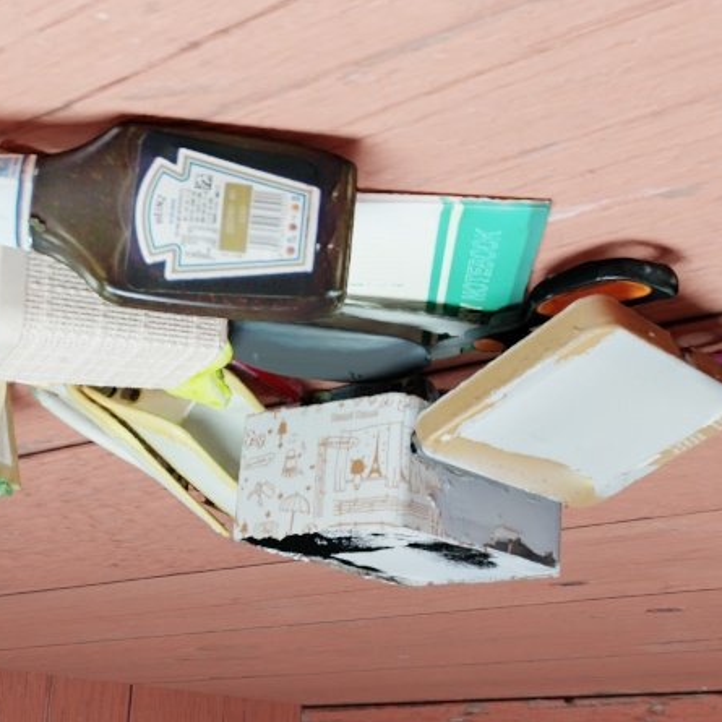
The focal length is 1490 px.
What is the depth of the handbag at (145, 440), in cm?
97.8
